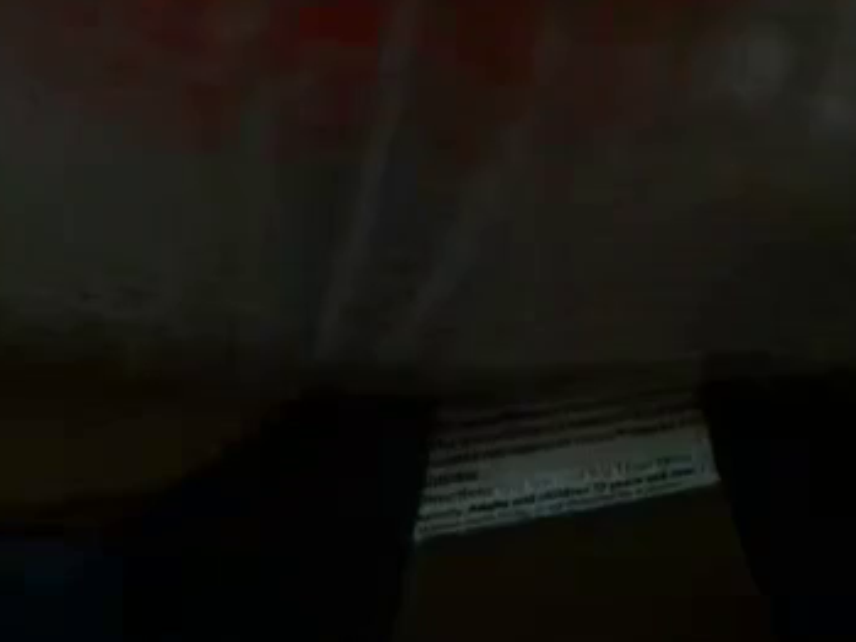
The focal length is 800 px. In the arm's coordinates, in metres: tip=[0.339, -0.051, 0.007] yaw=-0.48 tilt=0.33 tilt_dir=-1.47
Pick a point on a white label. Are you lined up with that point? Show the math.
White label: pixel (555, 464)
Going straight down, the gripper lands at: (574, 358)
Gap right in the picture ≈ -0.006 m
Gap up in the picture ≈ -0.006 m
Picture right, in the arm's axes = (cos(yaw), sin(yaw)) = (cos(-0.48), sin(-0.48)) = (0.887, -0.462)
Picture up, in the arm's axes = (-sin(yaw), cos(yaw)) = (0.462, 0.887)
Move = gap right × picture right + gap up × picture up = -0.006 × (0.887, -0.462) + (-0.006) × (0.462, 0.887) = (-0.008, -0.003) m
New position = tip + move = (0.339, -0.051) + (-0.008, -0.003) = (0.331, -0.054) m
Length of the move = √((-0.008)² + (-0.003)²) = 0.009 m
Lined up (within 0.02 m)? 0.009 < 0.02, so yes
